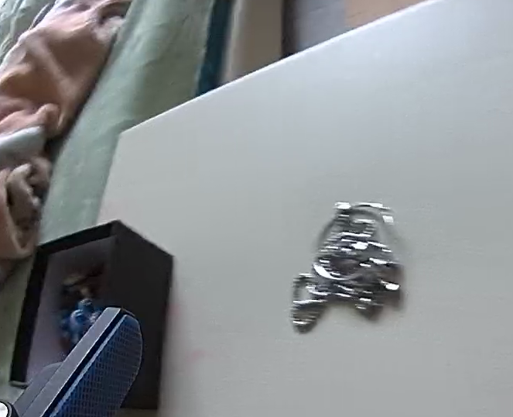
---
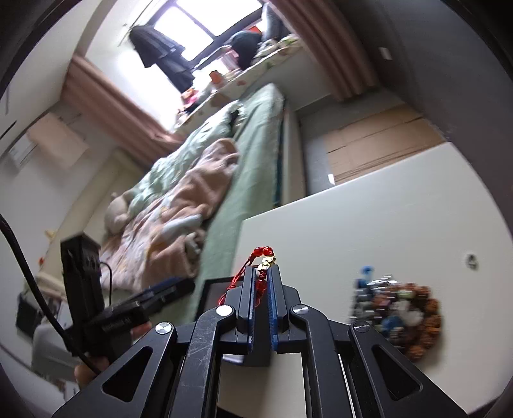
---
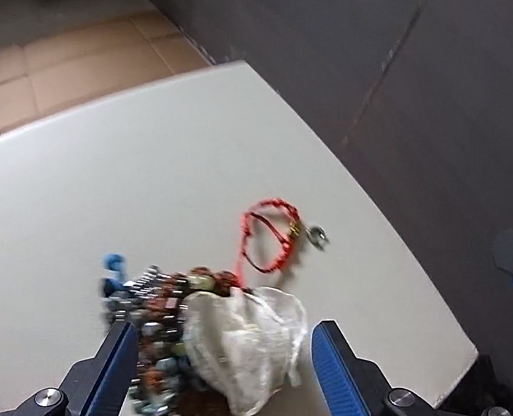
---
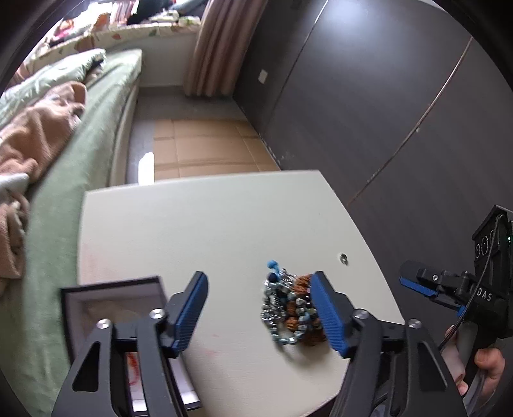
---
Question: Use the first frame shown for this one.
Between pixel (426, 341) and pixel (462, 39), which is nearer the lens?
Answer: Pixel (426, 341).

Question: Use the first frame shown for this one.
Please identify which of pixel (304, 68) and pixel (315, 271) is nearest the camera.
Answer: Pixel (315, 271).

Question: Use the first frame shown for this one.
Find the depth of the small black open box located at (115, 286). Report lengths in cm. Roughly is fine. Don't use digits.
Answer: Twenty-nine centimetres.

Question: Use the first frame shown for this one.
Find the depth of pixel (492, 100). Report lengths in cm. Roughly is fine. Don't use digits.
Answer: Twenty-six centimetres.

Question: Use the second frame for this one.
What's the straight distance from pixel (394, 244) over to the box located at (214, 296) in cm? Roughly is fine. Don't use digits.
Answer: Twenty-seven centimetres.

